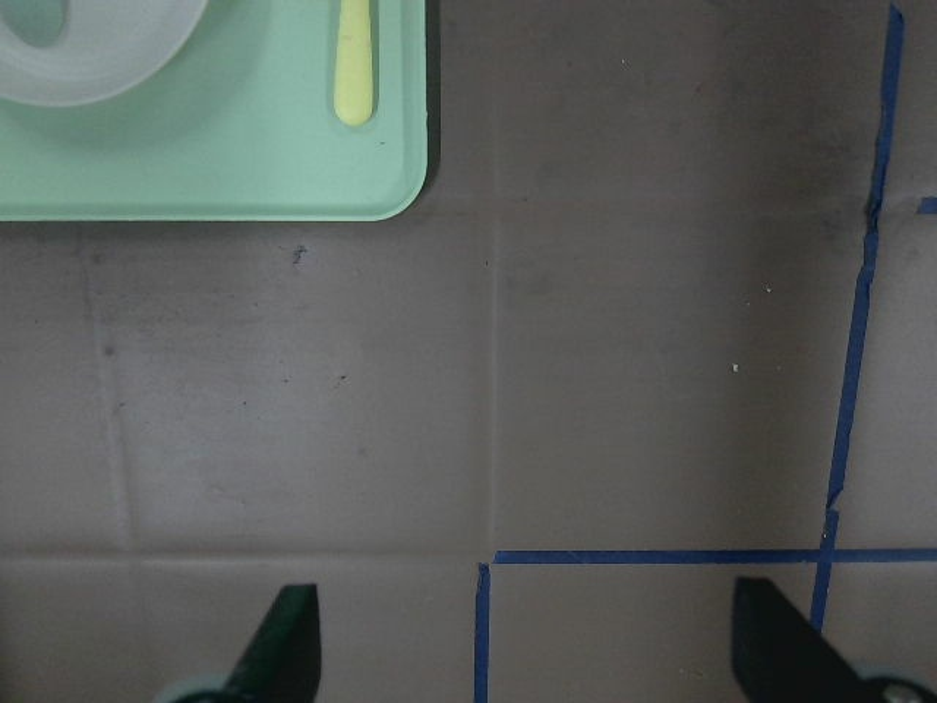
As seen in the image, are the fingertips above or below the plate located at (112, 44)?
below
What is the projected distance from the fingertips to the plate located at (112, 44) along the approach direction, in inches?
9.7 inches
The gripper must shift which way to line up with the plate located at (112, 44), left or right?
left
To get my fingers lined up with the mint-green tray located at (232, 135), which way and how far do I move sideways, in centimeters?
left 15.4 centimeters
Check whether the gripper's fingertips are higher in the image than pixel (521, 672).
yes
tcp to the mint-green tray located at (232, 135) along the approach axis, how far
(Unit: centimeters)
25.5 centimeters
